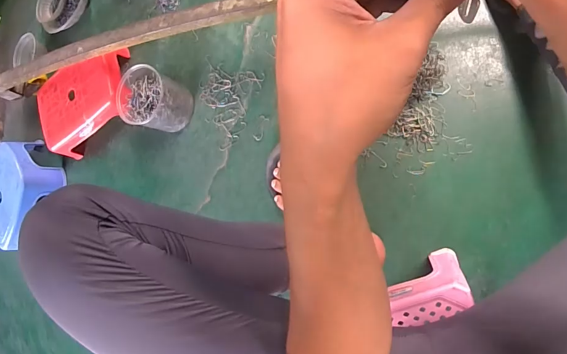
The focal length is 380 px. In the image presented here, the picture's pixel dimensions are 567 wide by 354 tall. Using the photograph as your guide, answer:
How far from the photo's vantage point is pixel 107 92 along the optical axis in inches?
26.91

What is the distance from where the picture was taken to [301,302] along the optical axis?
277 mm

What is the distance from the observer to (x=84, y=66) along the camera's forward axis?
68.0cm

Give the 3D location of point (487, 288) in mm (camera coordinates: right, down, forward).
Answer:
(370, 228, 631)

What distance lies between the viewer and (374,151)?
660mm

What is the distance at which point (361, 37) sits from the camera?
15.9cm

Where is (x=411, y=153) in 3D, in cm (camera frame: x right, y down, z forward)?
(22.8, -4.0, 64.9)

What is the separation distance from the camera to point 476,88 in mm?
627

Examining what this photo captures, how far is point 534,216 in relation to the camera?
0.612 meters

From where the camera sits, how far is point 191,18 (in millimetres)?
572

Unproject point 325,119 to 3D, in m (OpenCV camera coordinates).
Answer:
(0.019, -0.026, 0.173)

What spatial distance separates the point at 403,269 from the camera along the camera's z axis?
2.178ft
